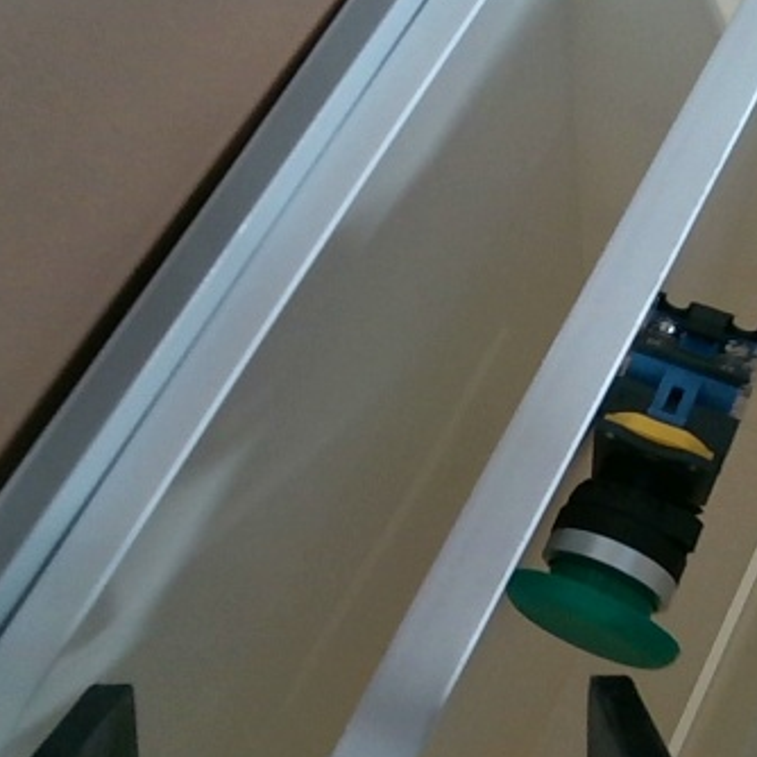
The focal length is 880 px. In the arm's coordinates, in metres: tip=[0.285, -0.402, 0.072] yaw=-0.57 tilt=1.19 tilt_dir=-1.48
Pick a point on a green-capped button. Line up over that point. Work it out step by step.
Green-capped button: at (631, 502)
Spot straight below the gripper: (159, 573)
Error right in the picture ≈ 0.070 m
Error up in the picture ≈ -0.005 m (as if seen from straight overhead; perspective puts the point's pixel above the landing spot)
Picture right, in the arm's axes = (cos(yaw), sin(yaw)) = (cos(-0.57), sin(-0.57)) = (0.842, -0.540)
Picture up, in the arm's axes = (-sin(yaw), cos(yaw)) = (0.540, 0.842)
Move = error right × picture right + error up × picture up = 0.070 × (0.842, -0.540) + (-0.005) × (0.540, 0.842) = (0.056, -0.042) m
Target = tip + move = (0.285, -0.402) + (0.056, -0.042) = (0.341, -0.444) m
Distance to move = √(0.056² + (-0.042)²) = 0.070 m
Lined up to begin with (within 0.02 m)? 0.070 ≥ 0.02, so no
